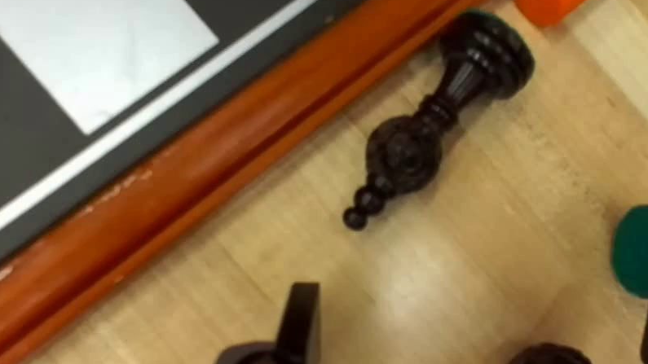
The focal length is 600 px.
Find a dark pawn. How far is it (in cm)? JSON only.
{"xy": [485, 51], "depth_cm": 16.2}
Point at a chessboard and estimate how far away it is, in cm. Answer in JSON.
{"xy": [46, 57], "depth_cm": 14.5}
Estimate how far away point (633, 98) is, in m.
0.198
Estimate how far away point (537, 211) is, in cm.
18.7
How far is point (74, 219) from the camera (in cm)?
14.4
